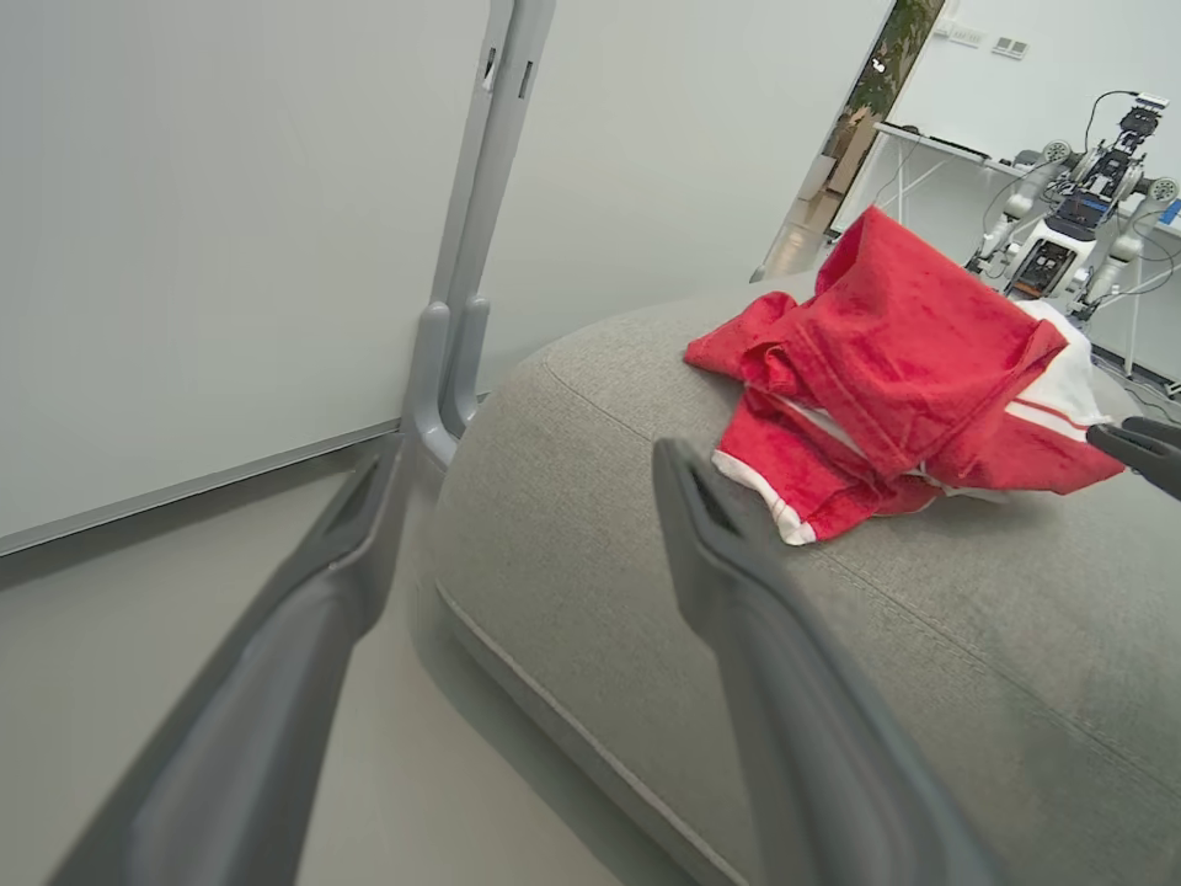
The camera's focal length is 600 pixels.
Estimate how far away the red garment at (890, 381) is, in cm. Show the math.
True size ≈ 18.4 cm
Edges: (720, 450), (1042, 321)
Size in the image = √((1042 − 720)² + (450 − 321)²) = 347 px
Depth = focal length × true size ÷ size in the image = 600 × 18.4 ÷ 347 = 31.8 cm
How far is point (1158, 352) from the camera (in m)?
2.71
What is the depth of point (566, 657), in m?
0.42
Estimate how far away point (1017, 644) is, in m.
0.29
